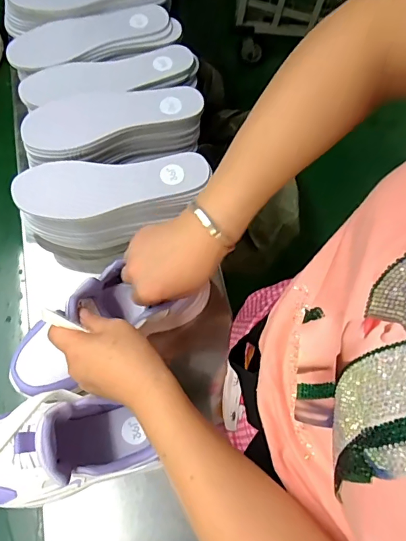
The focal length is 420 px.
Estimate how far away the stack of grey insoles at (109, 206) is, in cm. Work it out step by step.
Endpoints: (10, 190), (209, 176)
Physical size: about 23.9 cm
Size in the image = sqrt((209 - 10)^2 + (190 - 176)^2) = 199 px
Distance from the camera = focal length * physical size / size in the image = 420 * 23.9 / 199 = 50.4 cm
